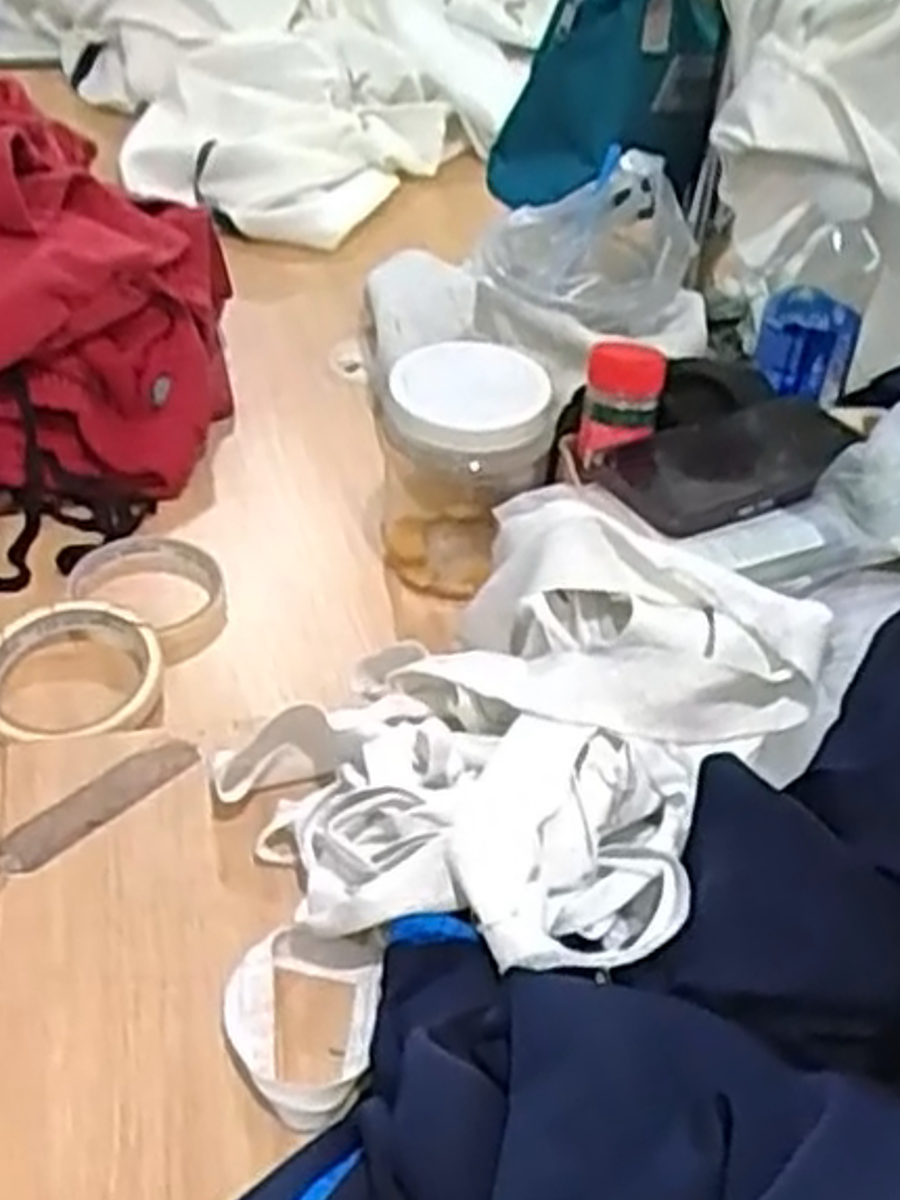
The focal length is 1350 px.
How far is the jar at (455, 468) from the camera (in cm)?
80.3
